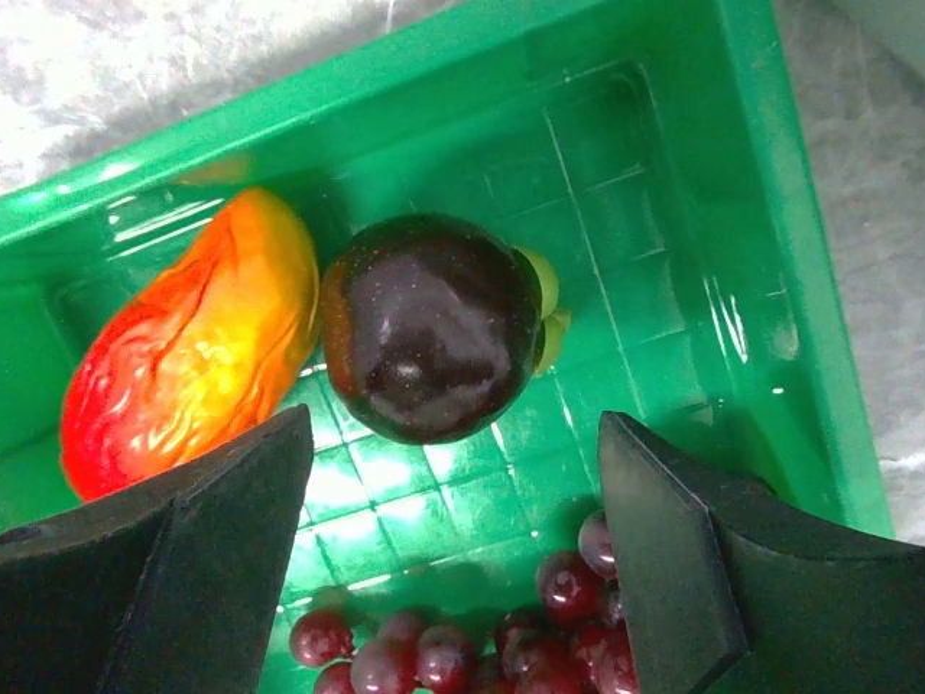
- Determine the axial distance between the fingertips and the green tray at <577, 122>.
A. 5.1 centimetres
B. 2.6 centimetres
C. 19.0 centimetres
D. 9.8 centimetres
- D
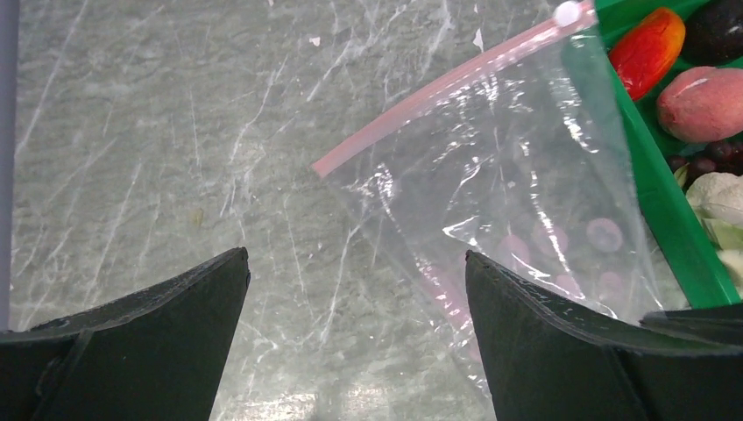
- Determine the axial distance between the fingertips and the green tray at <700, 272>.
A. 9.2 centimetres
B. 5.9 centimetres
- A
